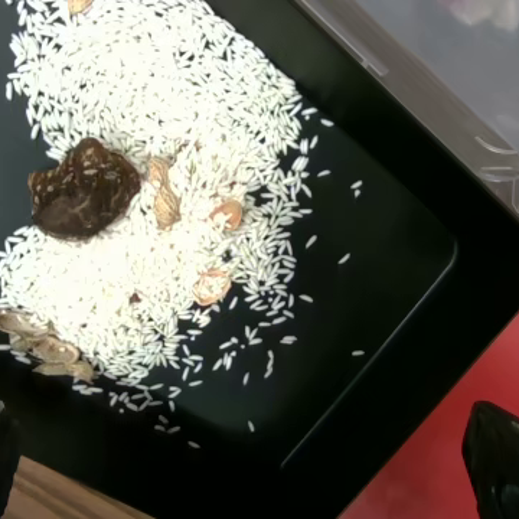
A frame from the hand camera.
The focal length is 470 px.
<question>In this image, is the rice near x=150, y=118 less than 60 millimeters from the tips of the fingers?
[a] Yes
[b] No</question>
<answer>[b] No</answer>
